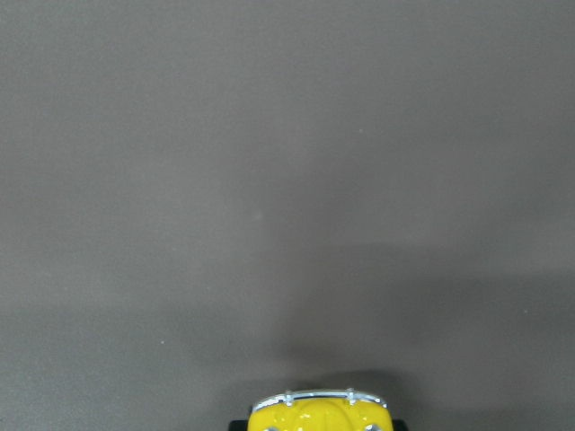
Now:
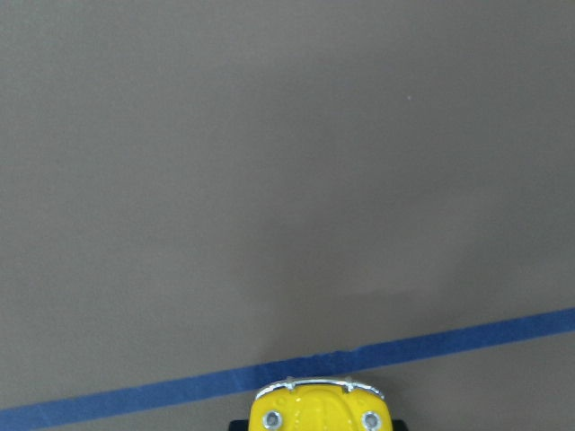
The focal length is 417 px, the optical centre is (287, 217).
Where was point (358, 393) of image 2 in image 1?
moved
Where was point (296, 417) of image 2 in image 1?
moved
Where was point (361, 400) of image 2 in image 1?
moved
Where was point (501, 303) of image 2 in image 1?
out of view
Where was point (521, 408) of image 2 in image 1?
out of view
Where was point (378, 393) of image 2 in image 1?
moved
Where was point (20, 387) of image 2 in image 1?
out of view
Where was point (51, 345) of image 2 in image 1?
out of view
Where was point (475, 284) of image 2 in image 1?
out of view
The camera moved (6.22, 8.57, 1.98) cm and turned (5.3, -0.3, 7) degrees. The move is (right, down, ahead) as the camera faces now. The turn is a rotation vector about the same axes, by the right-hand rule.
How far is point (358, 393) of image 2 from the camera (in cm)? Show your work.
In image 1: it moved, so can't triangulate
Depth: about 13.7 cm
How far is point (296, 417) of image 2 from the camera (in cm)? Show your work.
In image 1: it moved, so can't triangulate
Depth: about 13.2 cm
